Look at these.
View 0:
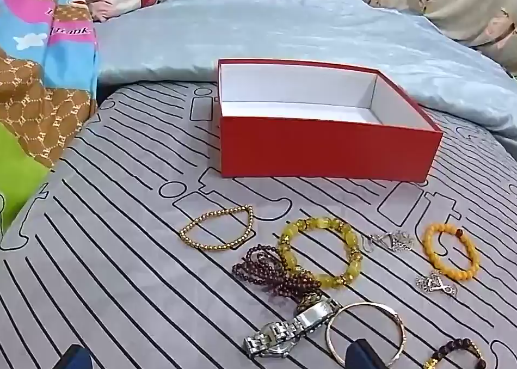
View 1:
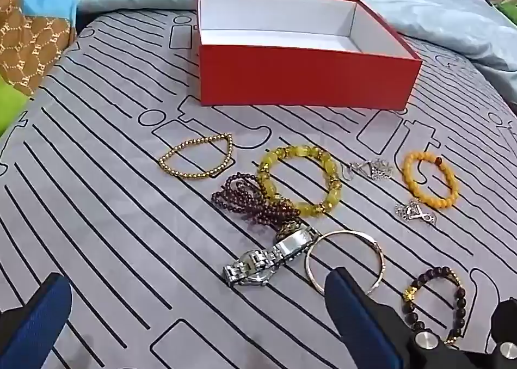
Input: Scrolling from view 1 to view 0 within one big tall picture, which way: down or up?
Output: up
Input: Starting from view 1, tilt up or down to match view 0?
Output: up
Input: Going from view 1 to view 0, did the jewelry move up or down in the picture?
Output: down
